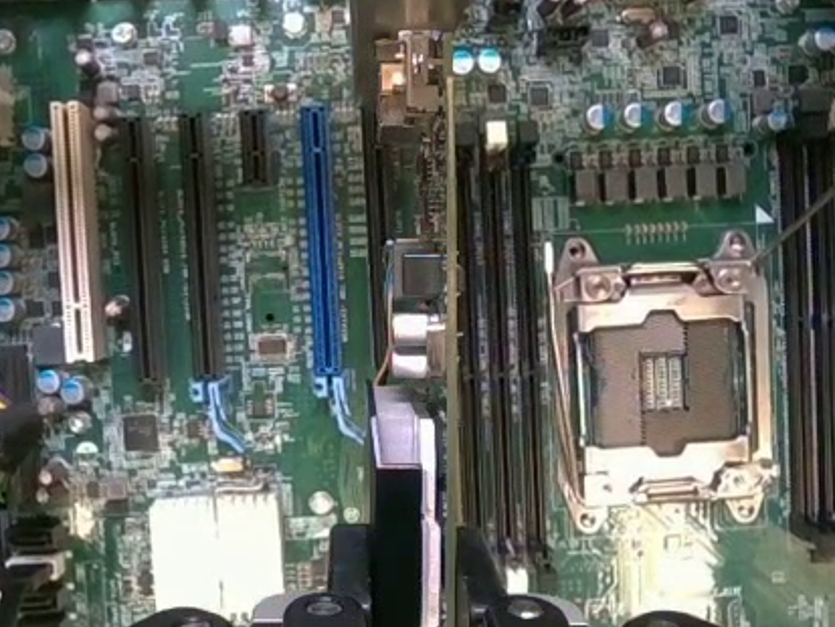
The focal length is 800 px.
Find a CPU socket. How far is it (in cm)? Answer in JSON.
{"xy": [662, 346], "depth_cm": 27.4}
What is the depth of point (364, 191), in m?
0.271
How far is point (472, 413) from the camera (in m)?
0.272
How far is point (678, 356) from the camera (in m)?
0.274
